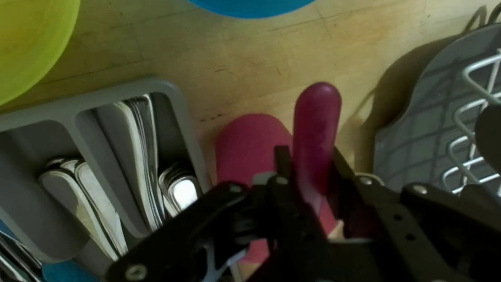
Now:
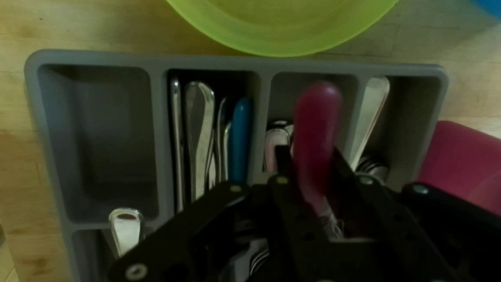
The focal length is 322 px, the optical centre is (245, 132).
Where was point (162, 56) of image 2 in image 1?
out of view
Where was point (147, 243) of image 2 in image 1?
on the gripper
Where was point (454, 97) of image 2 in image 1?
[248, 78]
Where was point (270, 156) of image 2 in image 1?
[56, 199]
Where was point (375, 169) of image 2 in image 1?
[178, 181]
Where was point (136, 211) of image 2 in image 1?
out of view
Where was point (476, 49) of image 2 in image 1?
[245, 22]
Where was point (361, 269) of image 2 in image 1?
on the gripper
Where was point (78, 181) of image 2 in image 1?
out of view
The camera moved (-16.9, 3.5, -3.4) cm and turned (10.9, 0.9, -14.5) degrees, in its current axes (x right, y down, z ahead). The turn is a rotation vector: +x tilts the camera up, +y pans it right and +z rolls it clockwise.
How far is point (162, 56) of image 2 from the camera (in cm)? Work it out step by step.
Match in image 1: out of view, so can't triangulate
Depth by eye ≈ 18.3 cm
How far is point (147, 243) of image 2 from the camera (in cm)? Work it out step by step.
Match in image 1: it moves with the camera, so can't triangulate
Depth by eye ≈ 9.2 cm
